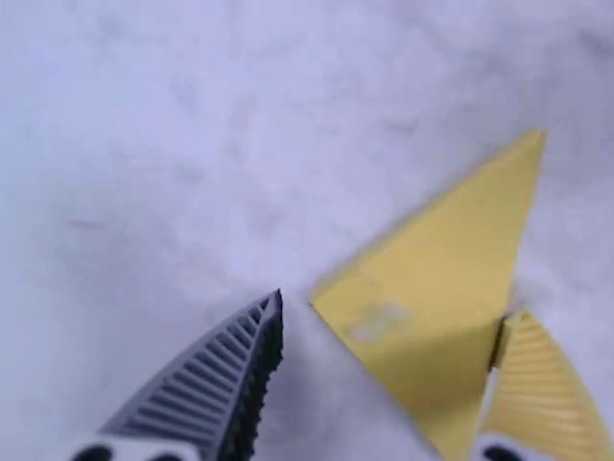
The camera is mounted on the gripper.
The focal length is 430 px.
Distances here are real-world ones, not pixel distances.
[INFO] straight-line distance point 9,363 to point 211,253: 8.7 cm
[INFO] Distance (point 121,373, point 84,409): 2.3 cm
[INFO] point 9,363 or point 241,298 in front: point 241,298
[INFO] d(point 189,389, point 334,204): 5.7 cm
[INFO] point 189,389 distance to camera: 8.8 cm
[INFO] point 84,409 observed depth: 14.9 cm
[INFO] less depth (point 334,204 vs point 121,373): point 334,204
